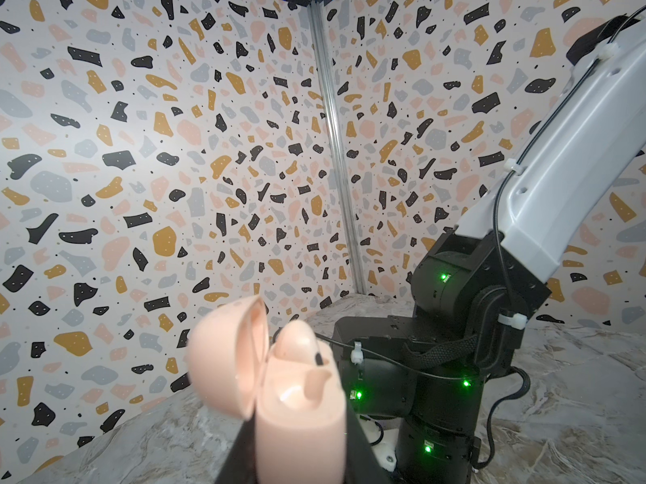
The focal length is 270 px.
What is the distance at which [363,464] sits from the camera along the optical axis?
59mm

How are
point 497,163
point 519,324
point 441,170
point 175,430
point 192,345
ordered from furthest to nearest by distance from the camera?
1. point 441,170
2. point 497,163
3. point 175,430
4. point 519,324
5. point 192,345

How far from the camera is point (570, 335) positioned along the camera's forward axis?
57.7cm

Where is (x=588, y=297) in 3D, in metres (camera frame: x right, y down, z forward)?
(0.577, 0.114, 0.647)

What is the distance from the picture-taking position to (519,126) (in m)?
0.680

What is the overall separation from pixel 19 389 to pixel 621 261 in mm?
1178

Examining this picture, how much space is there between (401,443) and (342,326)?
0.113m

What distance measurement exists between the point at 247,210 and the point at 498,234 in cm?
65.8

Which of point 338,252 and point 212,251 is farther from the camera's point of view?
point 338,252

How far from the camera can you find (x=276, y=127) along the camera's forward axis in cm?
83.6

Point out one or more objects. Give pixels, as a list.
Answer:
- case (300,418)

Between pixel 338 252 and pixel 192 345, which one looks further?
pixel 338 252

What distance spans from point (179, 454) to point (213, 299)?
1.087 feet

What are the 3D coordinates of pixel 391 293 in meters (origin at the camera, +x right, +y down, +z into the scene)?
(0.241, 0.175, 0.996)

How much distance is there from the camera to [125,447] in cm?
45.4

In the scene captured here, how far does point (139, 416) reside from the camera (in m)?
0.532

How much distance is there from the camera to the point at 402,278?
95.7cm

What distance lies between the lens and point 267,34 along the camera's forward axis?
0.818 metres
